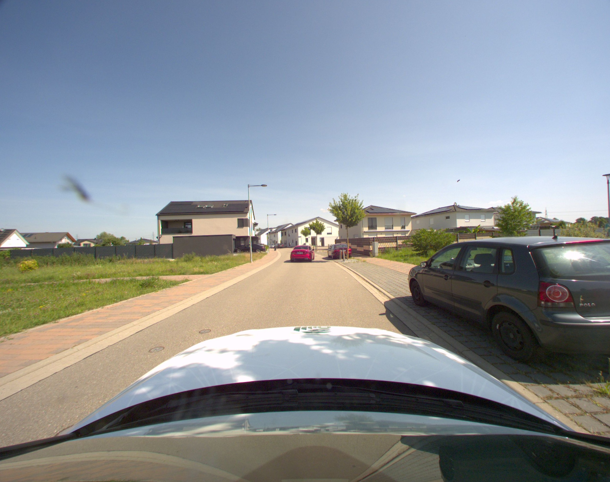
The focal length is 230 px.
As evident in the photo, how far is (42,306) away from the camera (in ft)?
18.5

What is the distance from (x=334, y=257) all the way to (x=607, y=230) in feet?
50.8

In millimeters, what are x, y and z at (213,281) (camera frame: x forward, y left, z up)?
(9214, 3879, -1682)

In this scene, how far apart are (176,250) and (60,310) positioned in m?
30.6

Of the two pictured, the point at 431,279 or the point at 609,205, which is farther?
the point at 609,205

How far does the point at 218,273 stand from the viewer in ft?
39.2

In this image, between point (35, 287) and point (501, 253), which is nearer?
point (501, 253)

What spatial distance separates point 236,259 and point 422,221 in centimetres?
4247

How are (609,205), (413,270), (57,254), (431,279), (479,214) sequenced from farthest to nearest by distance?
(479,214)
(57,254)
(609,205)
(413,270)
(431,279)

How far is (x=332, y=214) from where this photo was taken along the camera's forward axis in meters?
19.6

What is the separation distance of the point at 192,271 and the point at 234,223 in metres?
25.2

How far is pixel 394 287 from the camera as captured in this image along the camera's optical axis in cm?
754

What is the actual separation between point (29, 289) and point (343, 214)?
17.6 meters

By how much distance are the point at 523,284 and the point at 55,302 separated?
32.4ft

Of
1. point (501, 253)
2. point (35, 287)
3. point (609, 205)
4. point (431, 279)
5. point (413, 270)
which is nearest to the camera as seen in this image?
point (501, 253)

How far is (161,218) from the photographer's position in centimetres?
3479

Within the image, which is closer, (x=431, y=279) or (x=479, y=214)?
(x=431, y=279)

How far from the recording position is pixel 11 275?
12.5 m

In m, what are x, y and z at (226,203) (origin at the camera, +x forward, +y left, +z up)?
(39.85, 14.46, 6.28)

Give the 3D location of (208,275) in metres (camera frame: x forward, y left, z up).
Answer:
(11.41, 5.06, -1.74)

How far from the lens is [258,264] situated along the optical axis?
56.0 feet

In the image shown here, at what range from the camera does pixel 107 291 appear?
24.3 ft

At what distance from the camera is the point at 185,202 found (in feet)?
129
